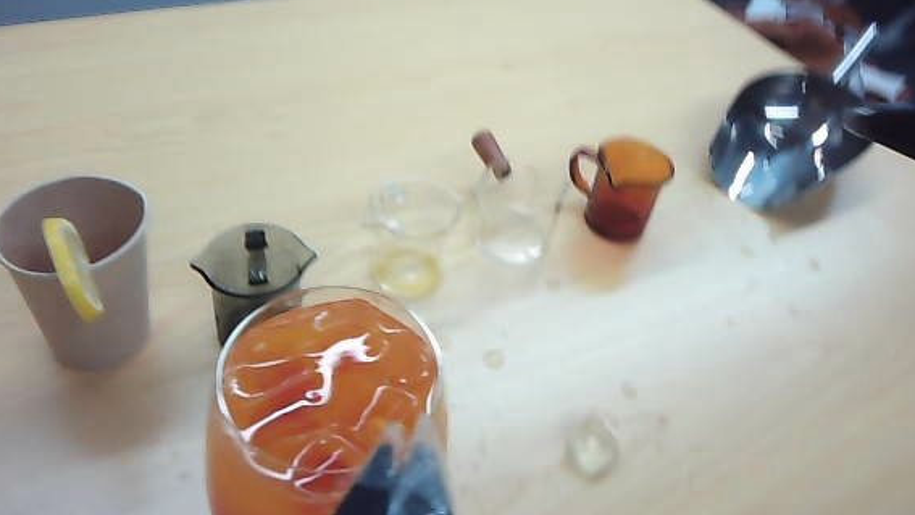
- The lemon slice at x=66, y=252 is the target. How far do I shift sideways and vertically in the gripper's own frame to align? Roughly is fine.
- 18 cm to the left, 11 cm down
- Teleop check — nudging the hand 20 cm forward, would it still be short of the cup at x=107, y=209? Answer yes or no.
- yes
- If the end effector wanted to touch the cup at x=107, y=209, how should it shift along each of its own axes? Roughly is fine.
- 20 cm to the left, 14 cm down, 29 cm forward
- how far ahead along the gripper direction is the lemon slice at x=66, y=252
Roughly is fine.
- 21 cm
